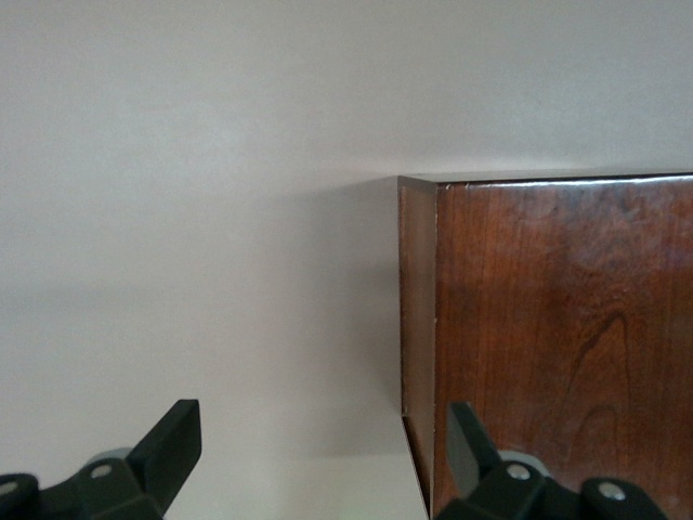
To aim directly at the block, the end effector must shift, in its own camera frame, up.
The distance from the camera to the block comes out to 348 mm.
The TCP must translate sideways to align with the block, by 175 mm to the right.
